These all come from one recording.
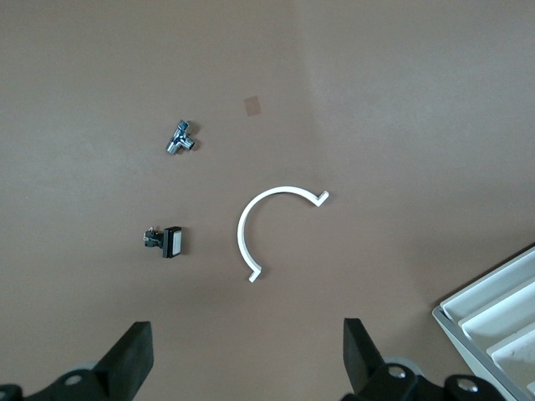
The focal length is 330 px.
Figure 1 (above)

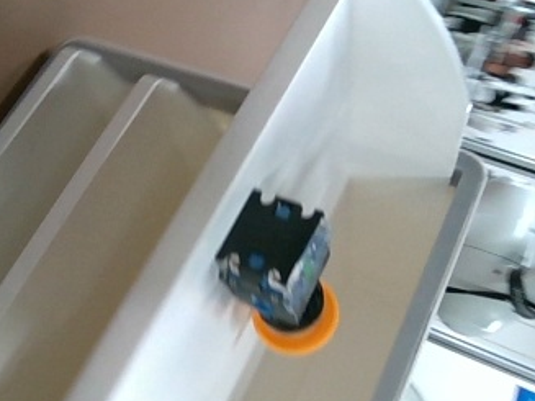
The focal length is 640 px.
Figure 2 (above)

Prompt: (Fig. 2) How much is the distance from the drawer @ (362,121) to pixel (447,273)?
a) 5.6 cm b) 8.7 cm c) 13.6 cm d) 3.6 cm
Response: b) 8.7 cm

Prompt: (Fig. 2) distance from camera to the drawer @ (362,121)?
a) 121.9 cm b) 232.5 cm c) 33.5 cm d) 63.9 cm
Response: c) 33.5 cm

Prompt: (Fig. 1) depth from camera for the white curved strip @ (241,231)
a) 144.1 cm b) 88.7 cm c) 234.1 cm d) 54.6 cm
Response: d) 54.6 cm

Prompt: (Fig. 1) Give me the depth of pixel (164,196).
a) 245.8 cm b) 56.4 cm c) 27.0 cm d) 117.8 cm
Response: b) 56.4 cm

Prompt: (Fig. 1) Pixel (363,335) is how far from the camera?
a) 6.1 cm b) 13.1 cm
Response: b) 13.1 cm

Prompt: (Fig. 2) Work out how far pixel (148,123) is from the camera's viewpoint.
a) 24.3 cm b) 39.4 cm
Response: b) 39.4 cm

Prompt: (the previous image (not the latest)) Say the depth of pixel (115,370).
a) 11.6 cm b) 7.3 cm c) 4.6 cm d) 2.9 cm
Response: a) 11.6 cm

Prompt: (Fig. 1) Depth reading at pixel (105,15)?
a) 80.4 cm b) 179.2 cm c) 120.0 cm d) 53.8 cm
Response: d) 53.8 cm

